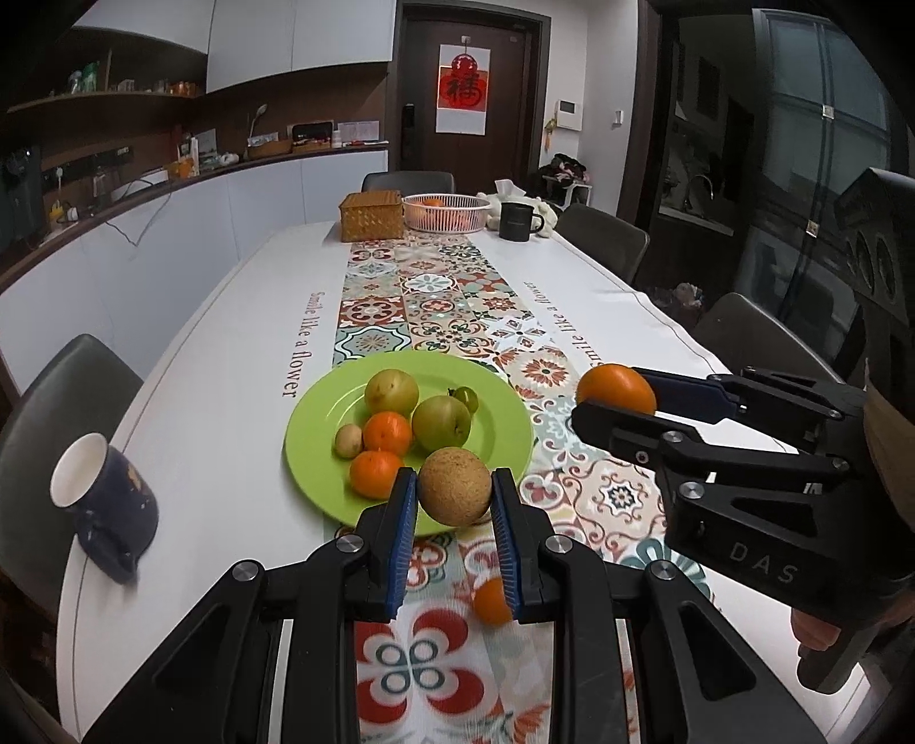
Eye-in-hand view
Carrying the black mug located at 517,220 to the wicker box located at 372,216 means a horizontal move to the left in the frame.
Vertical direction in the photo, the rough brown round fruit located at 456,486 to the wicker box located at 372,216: up.
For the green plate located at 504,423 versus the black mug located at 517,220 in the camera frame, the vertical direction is down.
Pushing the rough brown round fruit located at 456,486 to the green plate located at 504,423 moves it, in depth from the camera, farther
